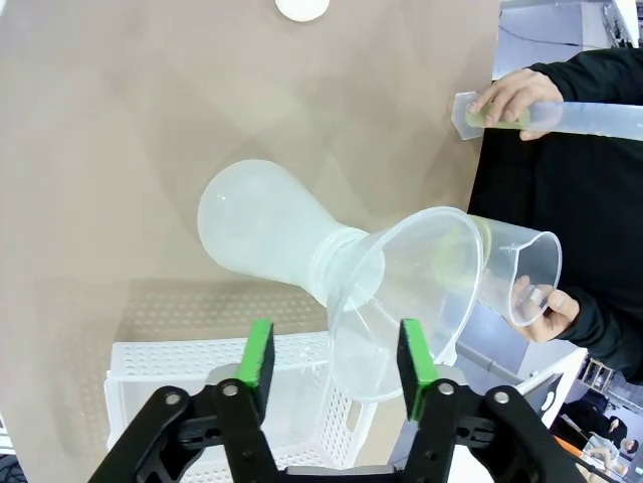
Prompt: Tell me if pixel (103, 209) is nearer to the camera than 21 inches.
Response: yes

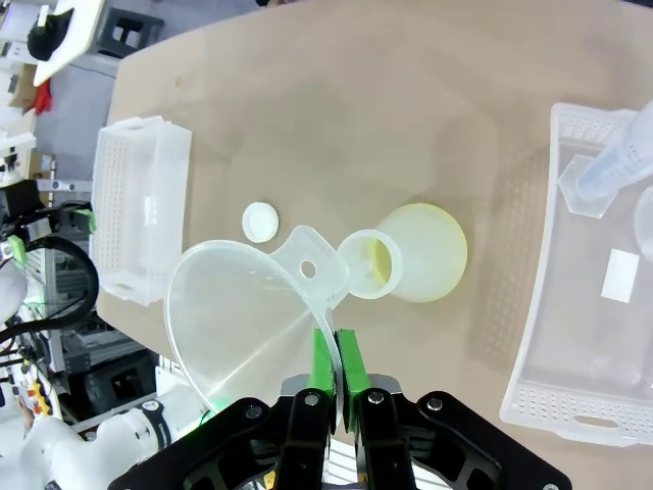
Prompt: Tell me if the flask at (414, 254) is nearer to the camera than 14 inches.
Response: yes

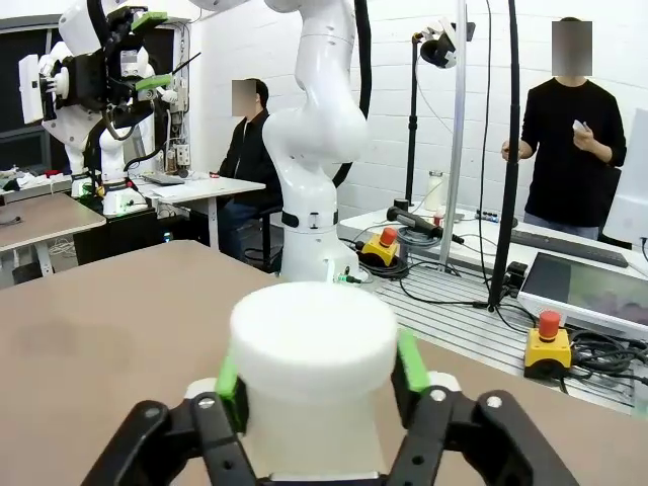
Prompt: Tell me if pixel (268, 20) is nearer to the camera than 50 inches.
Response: no

